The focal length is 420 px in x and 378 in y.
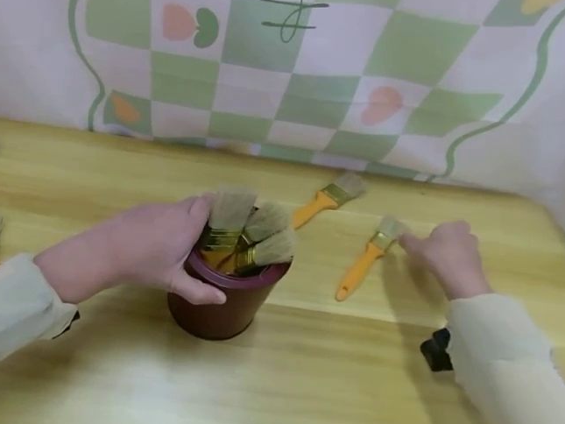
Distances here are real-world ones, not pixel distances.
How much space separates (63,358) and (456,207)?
59.3 centimetres

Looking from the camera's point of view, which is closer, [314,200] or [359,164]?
[314,200]

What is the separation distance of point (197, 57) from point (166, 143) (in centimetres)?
19.7

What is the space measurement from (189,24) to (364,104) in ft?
0.801

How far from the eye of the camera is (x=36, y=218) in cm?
47.1

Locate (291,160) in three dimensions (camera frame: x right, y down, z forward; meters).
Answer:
(0.013, -0.091, 0.678)

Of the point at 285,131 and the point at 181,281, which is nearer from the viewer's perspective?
the point at 181,281

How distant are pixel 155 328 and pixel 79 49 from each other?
392 mm

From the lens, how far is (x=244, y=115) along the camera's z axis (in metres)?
0.560

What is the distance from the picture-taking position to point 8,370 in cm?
37.2

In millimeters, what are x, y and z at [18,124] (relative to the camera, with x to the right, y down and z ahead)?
(-406, -151, 573)

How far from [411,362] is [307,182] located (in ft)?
0.929

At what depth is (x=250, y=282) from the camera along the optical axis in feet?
1.202

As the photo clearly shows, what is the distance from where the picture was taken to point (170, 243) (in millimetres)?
332

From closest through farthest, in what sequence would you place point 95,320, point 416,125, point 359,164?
point 95,320 < point 416,125 < point 359,164

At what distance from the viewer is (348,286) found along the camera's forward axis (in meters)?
0.550

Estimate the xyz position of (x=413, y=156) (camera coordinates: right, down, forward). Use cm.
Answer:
(18.0, -8.9, 64.5)

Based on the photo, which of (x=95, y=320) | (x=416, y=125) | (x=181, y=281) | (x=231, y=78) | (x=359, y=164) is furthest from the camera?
(x=359, y=164)

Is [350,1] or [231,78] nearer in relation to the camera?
[350,1]

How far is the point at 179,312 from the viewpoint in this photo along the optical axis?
45.1 centimetres

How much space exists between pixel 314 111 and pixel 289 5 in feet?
0.528

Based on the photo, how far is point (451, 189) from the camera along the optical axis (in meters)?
0.743

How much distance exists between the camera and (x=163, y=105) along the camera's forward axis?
21.57 inches
